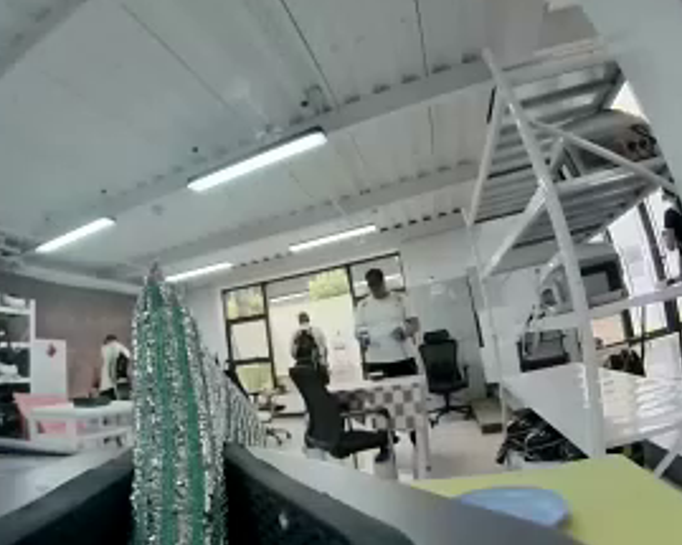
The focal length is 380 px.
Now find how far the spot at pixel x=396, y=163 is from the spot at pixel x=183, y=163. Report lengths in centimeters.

244.0 cm

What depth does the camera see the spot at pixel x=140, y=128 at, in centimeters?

268.2 cm

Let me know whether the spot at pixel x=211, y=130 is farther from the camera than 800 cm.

no

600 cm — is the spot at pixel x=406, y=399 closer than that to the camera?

yes

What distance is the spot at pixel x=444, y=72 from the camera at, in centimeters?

301.2 cm

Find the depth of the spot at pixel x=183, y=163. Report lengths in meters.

3.378 m

